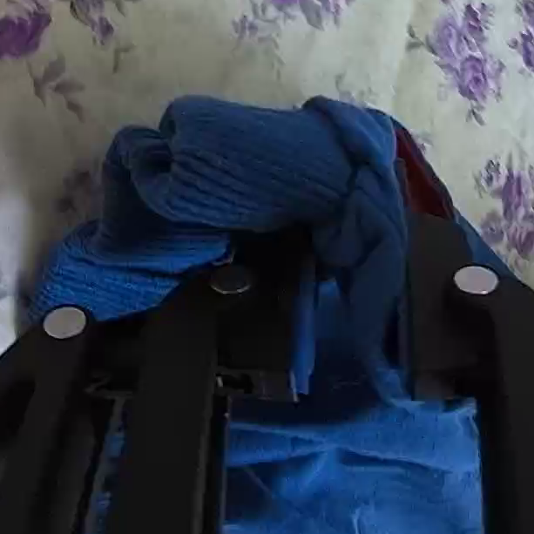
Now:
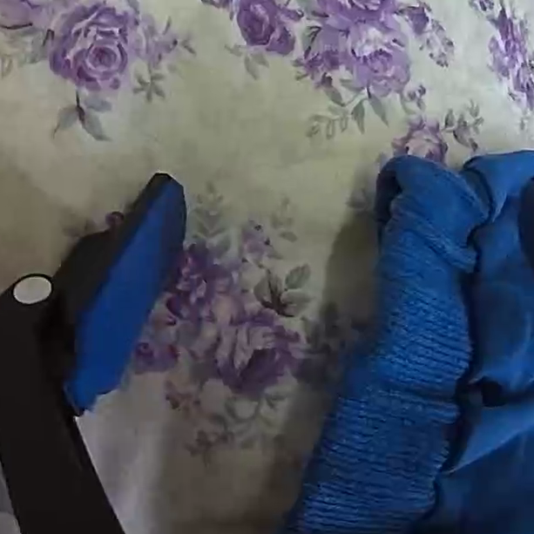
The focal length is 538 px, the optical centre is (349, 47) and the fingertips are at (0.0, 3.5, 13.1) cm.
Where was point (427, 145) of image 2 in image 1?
[6, 9]
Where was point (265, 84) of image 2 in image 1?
out of view
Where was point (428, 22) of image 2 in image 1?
out of view
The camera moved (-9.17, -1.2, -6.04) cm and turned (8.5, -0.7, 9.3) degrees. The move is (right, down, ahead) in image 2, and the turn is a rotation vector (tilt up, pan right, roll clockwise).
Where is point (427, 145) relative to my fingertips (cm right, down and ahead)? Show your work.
In image 1: (6, 9)
Lens distortion: too large to triangulate
Depth ≈ 15.7 cm
Right of the camera = (x − centre x) × depth ÷ focal length = (427 − 349) × 15.7 ÷ 538 = 2.3 cm
Down from the camera = (y − centre y) × depth ÷ focal length = (145 − 47) × 15.7 ÷ 538 = 2.9 cm
From the fingertips = (right, down, depth) − fingertips = (2.3, 2.9, 15.7) − (0.0, 3.5, 13.1) = (2.3, -0.6, 2.6) cm
Between the fingers? no
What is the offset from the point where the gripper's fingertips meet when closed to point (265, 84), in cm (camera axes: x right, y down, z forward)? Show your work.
In image 1: out of view, so can't triangulate
Depth ≈ 13.6 cm
Right of the camera = (x − centre x) × depth ÷ focal length = (265 − 349) × 13.6 ÷ 538 = -2.1 cm
Down from the camera = (y − centre y) × depth ÷ focal length = (84 − 47) × 13.6 ÷ 538 = 0.9 cm
From the fingertips = (right, down, depth) − fingertips = (-2.1, 0.9, 13.6) − (0.0, 3.5, 13.1) = (-2.1, -2.6, 0.5) cm
Between the fingers? no
